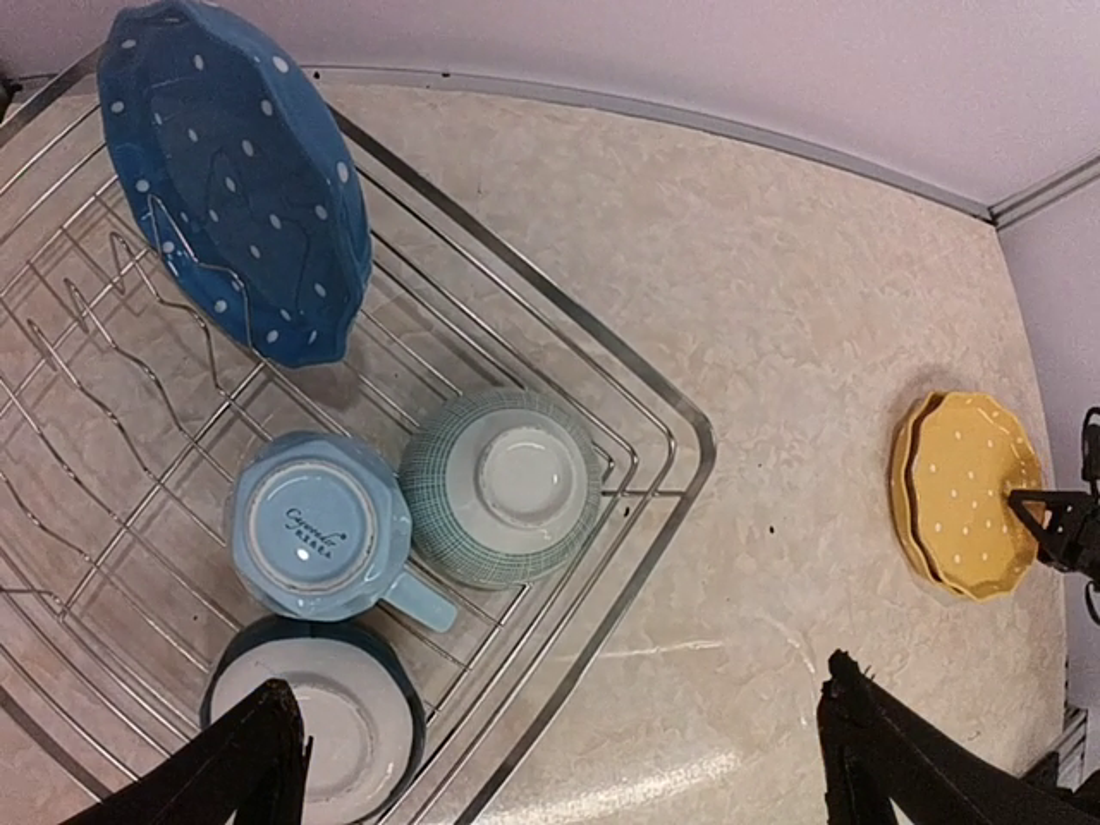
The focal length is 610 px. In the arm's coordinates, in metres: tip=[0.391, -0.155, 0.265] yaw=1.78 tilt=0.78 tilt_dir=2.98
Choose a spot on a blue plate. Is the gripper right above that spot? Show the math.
Blue plate: pixel (231, 158)
Going straight down, the gripper lands at: (427, 627)
Gap right in the picture ≈ -0.103 m
Gap up in the picture ≈ 0.194 m
Picture right, in the arm's axes = (cos(yaw), sin(yaw)) = (cos(1.78), sin(1.78)) = (-0.208, 0.978)
Picture up, in the arm's axes = (-sin(yaw), cos(yaw)) = (-0.978, -0.208)
Move = gap right × picture right + gap up × picture up = -0.103 × (-0.208, 0.978) + 0.194 × (-0.978, -0.208) = (-0.168, -0.141) m
New position = tip + move = (0.391, -0.155) + (-0.168, -0.141) = (0.223, -0.296) m
Distance to move = √((-0.168)² + (-0.141)²) = 0.219 m
Lined up (within 0.02 m)? 0.219 ≥ 0.02, so no
